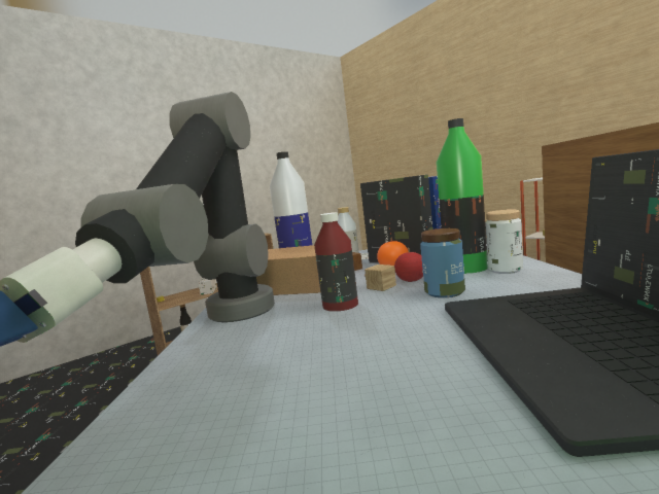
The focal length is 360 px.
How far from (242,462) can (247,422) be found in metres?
0.05

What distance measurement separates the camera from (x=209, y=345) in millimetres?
536

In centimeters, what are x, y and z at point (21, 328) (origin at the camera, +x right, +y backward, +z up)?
(-24.0, -28.1, -6.4)

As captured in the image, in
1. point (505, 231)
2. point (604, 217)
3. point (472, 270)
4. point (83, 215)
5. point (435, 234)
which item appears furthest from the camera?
point (472, 270)

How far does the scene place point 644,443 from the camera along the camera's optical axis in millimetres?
245

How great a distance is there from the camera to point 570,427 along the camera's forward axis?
262 mm

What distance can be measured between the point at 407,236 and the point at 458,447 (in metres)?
0.64

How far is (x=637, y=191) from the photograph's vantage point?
1.429 feet

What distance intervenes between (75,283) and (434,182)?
0.89 meters

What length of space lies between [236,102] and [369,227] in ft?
1.50

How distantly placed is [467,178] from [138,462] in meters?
0.67

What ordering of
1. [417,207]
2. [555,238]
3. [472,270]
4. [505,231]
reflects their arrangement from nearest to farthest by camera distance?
[505,231], [472,270], [417,207], [555,238]

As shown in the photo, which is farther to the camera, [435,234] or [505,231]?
[505,231]

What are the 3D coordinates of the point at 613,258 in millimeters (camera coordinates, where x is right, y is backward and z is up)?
(376, -478, -16)

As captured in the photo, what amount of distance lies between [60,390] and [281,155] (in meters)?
2.36

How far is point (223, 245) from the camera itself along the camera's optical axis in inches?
24.43

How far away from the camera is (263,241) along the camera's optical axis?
682mm

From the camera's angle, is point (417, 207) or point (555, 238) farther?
point (555, 238)

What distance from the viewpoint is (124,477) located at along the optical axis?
28.8 centimetres

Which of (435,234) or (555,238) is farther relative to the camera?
(555,238)

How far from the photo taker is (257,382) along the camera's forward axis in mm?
409

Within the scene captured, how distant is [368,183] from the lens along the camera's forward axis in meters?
0.91

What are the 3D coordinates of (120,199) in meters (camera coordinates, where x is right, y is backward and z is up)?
(-0.236, -0.409, 0.054)
